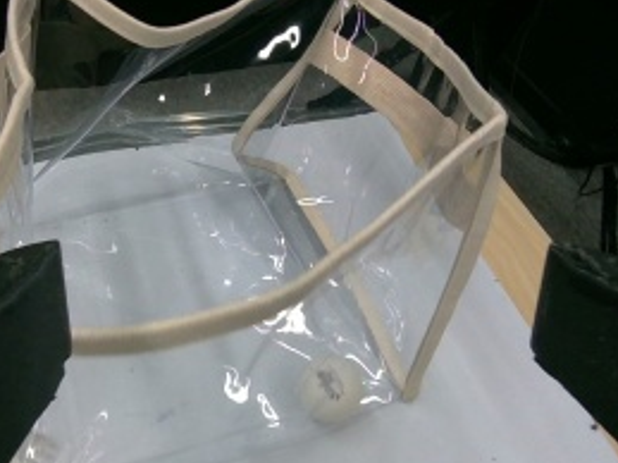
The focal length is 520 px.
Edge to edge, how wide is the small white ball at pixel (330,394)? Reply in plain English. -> The width of the small white ball at pixel (330,394) is 0.04 meters.
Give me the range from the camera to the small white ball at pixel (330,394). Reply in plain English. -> The small white ball at pixel (330,394) sits 0.34 meters from the camera.
